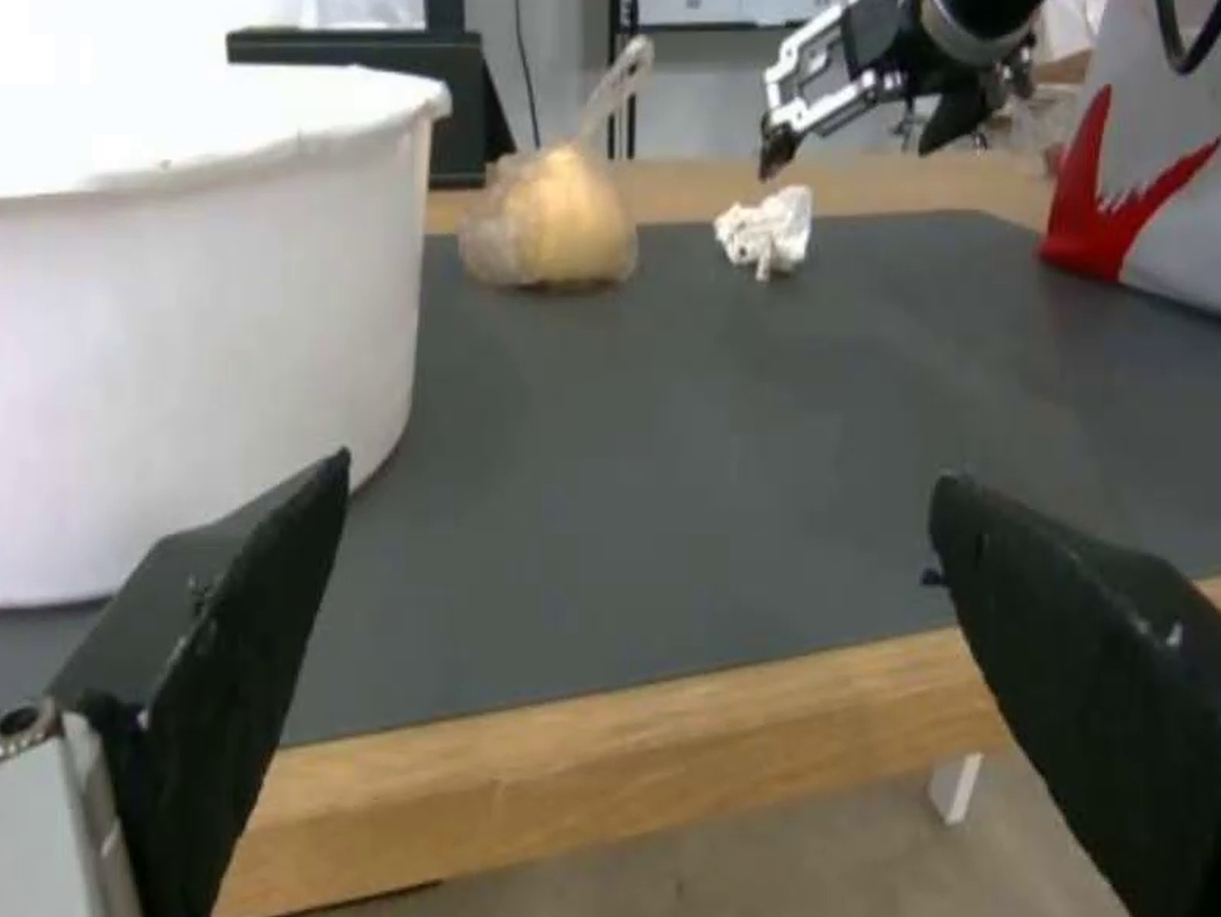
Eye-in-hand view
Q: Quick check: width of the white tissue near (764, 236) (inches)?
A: It measures about 2.1 inches.
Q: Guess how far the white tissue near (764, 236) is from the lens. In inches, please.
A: It's 18.2 inches away.
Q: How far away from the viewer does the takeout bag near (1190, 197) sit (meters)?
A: Roughly 0.395 meters.
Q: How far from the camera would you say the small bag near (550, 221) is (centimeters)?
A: I'd estimate 41.5 centimeters.
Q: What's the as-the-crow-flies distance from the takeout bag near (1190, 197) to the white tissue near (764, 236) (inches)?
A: Straight line: 8.6 inches.
